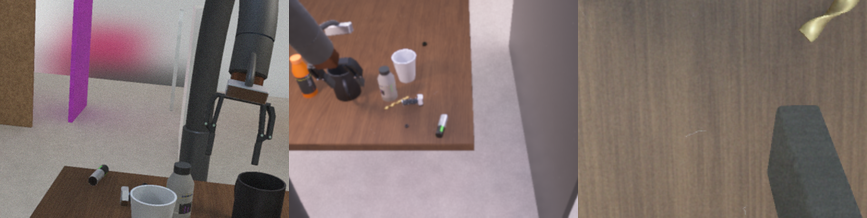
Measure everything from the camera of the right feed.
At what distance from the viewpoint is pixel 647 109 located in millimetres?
238

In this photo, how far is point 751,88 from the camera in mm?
246

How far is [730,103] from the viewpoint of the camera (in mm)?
246

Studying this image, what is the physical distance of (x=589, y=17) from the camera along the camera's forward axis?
22.2cm
